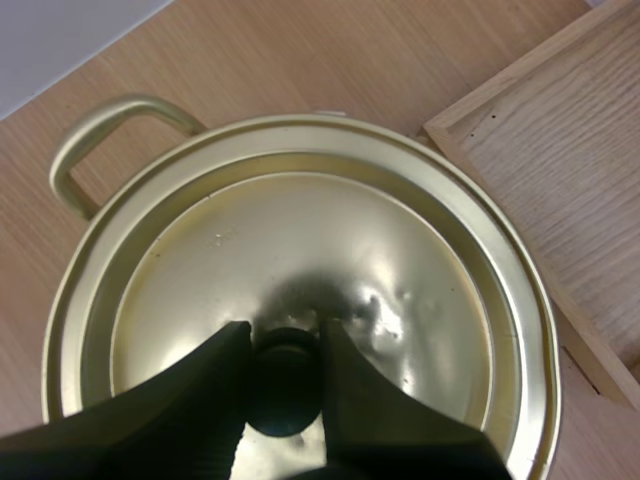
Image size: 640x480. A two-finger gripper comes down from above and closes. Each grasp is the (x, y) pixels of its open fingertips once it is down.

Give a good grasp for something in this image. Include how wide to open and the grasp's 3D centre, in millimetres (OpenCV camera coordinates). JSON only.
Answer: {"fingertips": [[66, 223], [214, 95]], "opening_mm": 75, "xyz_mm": [-72, -31, 149]}

